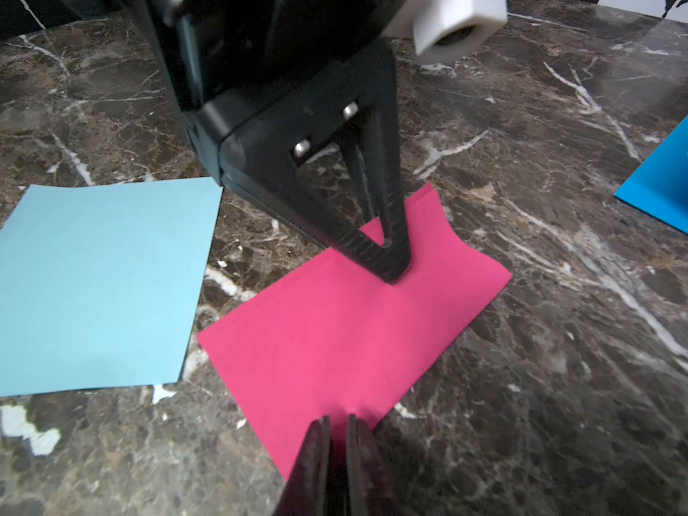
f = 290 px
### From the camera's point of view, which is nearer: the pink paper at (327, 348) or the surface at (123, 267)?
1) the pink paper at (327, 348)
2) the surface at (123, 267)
1) the pink paper at (327, 348)

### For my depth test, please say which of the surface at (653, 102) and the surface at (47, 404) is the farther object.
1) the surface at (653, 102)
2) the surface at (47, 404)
1) the surface at (653, 102)

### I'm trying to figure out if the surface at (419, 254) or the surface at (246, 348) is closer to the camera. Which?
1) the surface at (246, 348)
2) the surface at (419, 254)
1) the surface at (246, 348)

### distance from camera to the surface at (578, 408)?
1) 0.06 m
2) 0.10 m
2) 0.10 m

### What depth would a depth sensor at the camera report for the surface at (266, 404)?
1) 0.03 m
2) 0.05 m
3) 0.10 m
3) 0.10 m

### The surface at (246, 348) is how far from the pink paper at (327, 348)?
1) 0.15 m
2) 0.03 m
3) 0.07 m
2) 0.03 m

